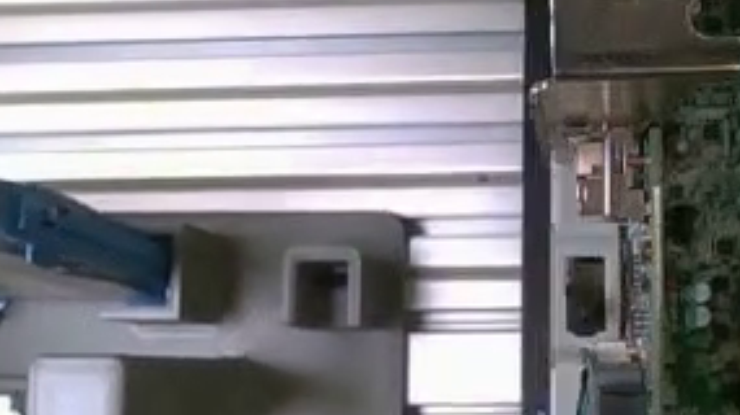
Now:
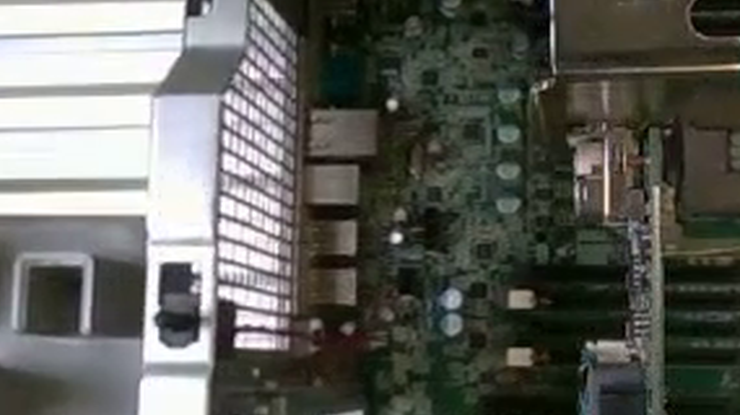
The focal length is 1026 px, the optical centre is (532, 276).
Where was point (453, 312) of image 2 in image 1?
[701, 305]
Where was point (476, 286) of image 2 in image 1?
[718, 280]
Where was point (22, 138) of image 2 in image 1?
[258, 138]
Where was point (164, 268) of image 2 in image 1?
[570, 261]
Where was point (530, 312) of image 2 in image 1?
out of view
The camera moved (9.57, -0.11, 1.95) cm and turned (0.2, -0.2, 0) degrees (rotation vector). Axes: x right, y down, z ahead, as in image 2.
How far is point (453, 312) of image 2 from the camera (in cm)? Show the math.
In image 1: (701, 305)
Lens distortion: small
Without the rotation = (701, 305) rotated by (-0.2, 0.2, 0) degrees = (705, 309)
Parallax in x = 705 - 453 = 252 px
Pixels from centre = 705 - 532 = 173 px
Depth = (focal length * move right - pixels from centre * move ahead) / parallax = (1026 * 9.57 - 173 * 1.95) / 252 = (9818.82 - 337.35) / 252 = 9481.47 / 252 = 37.6 cm
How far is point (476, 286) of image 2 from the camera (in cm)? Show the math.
In image 1: (718, 280)
Lens distortion: small
Without the rotation = (718, 280) rotated by (-0.2, 0.2, 0) degrees = (722, 284)
Parallax in x = 722 - 476 = 246 px
Pixels from centre = 722 - 532 = 190 px
Depth = (focal length * move right - pixels from centre * move ahead) / parallax = (1026 * 9.57 - 190 * 1.95) / 246 = (9818.82 - 370.5) / 246 = 9448.32 / 246 = 38.4 cm
